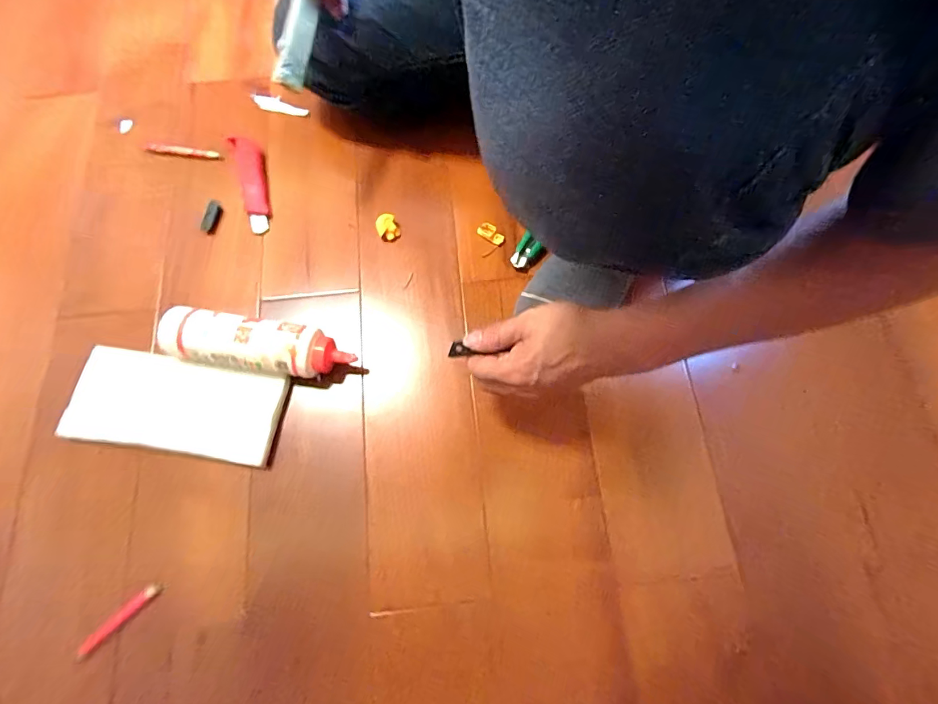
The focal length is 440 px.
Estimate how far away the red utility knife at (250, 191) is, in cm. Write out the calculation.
Opposite edges: (241, 137), (265, 234)
Actual size across the line of sight ≈ 13.6 cm
Size in pixels = sqrt((265 - 241)^2 + (234 - 137)^2) = 100 px
Depth = focal length * actual size / size in pixels = 440 * 13.6 / 100 = 59.8 cm
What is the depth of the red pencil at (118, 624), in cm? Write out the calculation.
Opposite edges: (76, 655), (159, 584)
Actual size across the line of sight ≈ 10.8 cm
Size in pixels = sqrt((159 - 76)^2 + (655 - 584)^2) = 109 px
Depth = focal length * actual size / size in pixels = 440 * 10.8 / 109 = 43.6 cm
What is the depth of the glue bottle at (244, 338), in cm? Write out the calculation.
Opposite edges: (156, 329), (357, 359)
Actual size across the line of sight ≈ 23.0 cm
Size in pixels = sqrt((357 - 156)^2 + (359 - 329)^2) = 203 px
Depth = focal length * actual size / size in pixels = 440 * 23.0 / 203 = 49.9 cm
